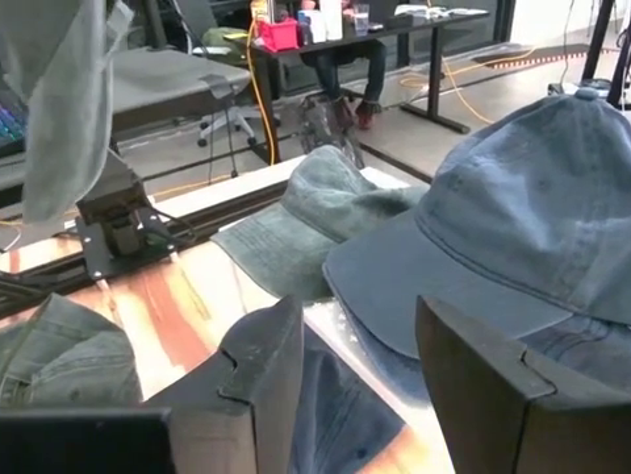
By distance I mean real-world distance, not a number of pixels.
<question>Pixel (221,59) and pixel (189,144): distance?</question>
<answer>0.76 meters</answer>
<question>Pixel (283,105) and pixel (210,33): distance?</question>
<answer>0.94 meters</answer>
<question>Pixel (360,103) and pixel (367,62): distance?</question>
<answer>0.28 meters</answer>
